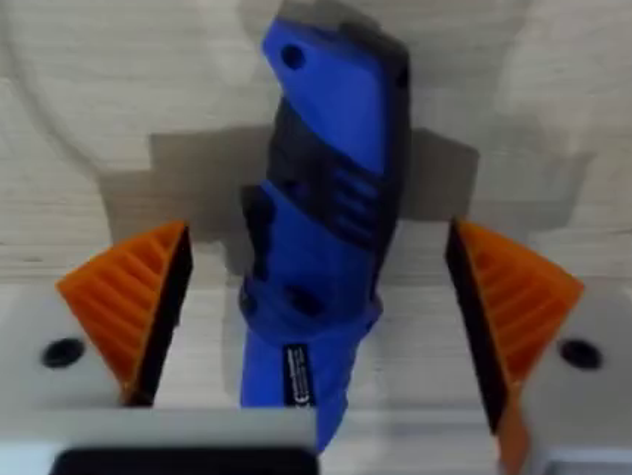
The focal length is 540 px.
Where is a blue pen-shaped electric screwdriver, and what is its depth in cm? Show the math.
Location: (321, 208)
Edge pixels: (245, 217), (391, 236)
Apparent size = √((391 - 245)² + (236 - 217)²) = 147 px
True size ≈ 5.0 cm
Distance = focal length × true size / apparent size = 540 × 5.0 / 147 = 18.4 cm
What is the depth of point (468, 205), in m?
0.22
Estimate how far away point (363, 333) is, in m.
0.21
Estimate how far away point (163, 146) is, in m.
0.20
